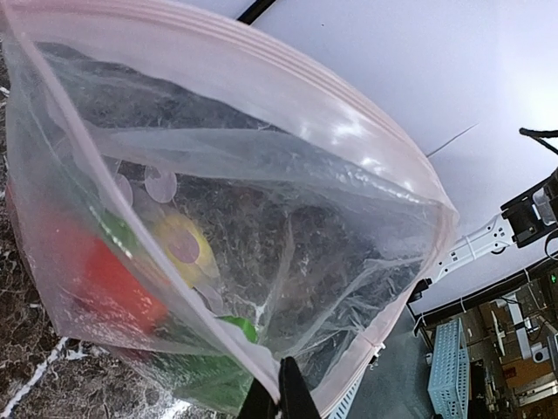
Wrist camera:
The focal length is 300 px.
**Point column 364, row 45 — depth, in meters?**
0.649 meters

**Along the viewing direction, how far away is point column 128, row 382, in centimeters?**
22.3 centimeters

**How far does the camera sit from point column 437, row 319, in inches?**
29.1 inches

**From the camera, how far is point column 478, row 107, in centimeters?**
56.1 centimeters

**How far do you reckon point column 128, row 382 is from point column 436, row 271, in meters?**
0.506 meters

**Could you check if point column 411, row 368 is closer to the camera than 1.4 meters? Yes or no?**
yes

